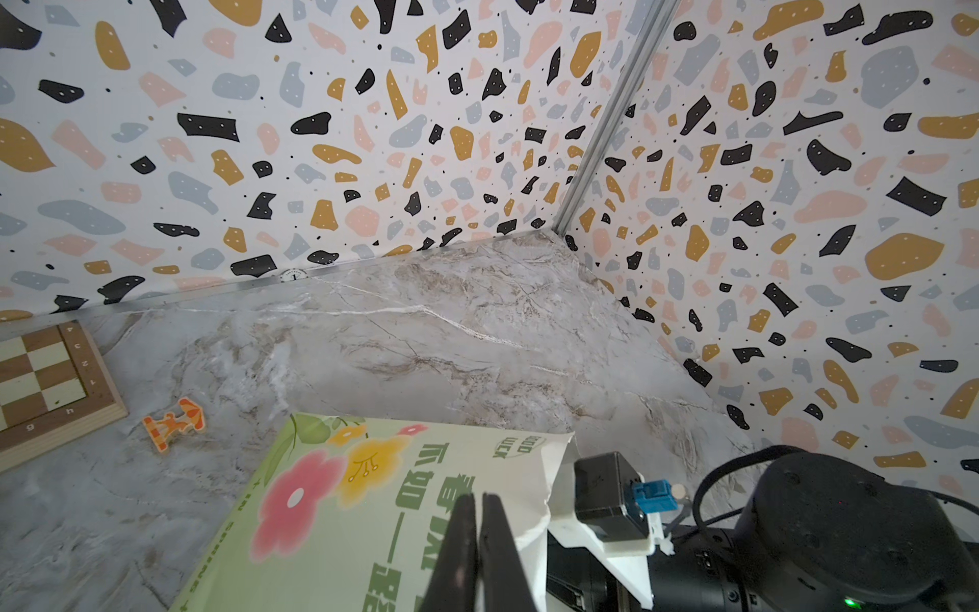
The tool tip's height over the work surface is 321 millimetres.
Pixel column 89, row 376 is 30 millimetres above the work surface.
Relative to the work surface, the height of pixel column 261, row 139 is 183 millimetres.
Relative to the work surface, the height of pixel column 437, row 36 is 311 millimetres.
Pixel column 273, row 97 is 229 millimetres above the work surface.
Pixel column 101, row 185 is 137 millimetres above the work surface.
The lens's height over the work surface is 422 millimetres.
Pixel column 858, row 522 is 304 millimetres above the work surface.
